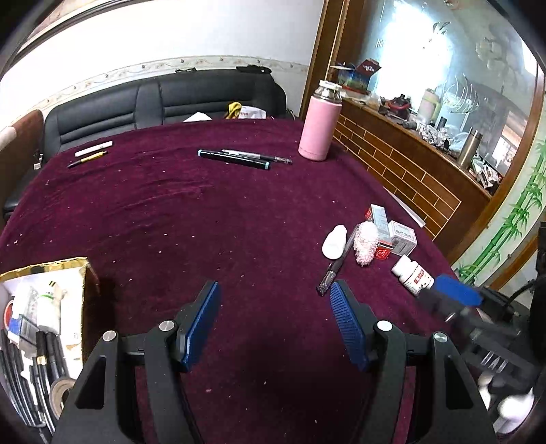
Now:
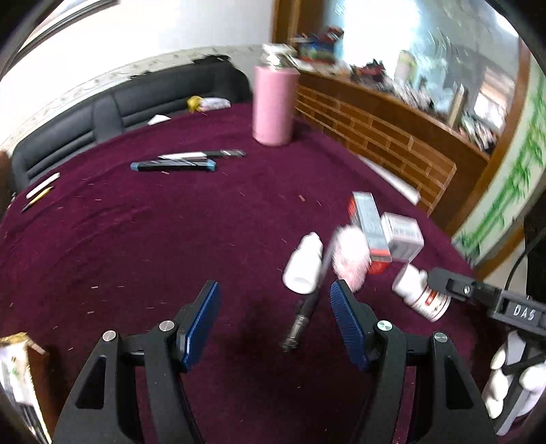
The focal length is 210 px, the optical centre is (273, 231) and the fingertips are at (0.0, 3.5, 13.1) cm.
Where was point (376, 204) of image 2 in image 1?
[386, 213]
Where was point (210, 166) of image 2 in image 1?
[265, 165]
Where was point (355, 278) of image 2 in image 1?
[368, 253]
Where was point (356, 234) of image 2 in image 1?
[371, 225]
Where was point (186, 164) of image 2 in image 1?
[245, 160]
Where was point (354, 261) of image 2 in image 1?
[368, 241]
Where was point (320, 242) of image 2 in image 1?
[346, 231]
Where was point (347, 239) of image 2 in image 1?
[365, 228]
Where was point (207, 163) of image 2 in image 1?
[264, 162]
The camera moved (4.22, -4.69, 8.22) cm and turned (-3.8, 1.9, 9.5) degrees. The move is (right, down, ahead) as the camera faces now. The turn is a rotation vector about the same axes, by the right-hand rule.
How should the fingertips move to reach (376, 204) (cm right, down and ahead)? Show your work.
Match in image 1: (386, 213)
Lens distortion: too large to triangulate
Depth by eye: about 26.9 cm
Right of the camera: about 14.5 cm
Down from the camera: about -3.9 cm
Offset = (right, down, depth) - fingertips = (14.5, -3.9, 26.9) - (0.0, 3.5, 13.1) = (14.5, -7.4, 13.8) cm
If I closed now, would that point be between the fingertips? no
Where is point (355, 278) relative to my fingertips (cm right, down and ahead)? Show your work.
Match in image 1: (368, 253)
Lens distortion: small
Without the rotation = (368, 253) rotated by (3.8, -1.9, -9.5) degrees = (361, 224)
Shift in y = 224 - 278 = -54 px
Pixels from centre = 224 - 231 = -7 px
Depth = (focal length * move down - pixels from centre * move ahead) / shift = (210 * (-4.69) - (-7) * 8.22) / (-54) = (-984.9 - (-57.54)) / (-54) = -927.36 / (-54) = 17.2 cm
Right of the camera: about 7.2 cm
Down from the camera: about 4.1 cm
Offset = (right, down, depth) - fingertips = (7.2, 4.1, 17.2) - (0.0, 3.5, 13.1) = (7.2, 0.6, 4.1) cm
If I closed now, would that point be between the fingertips? no
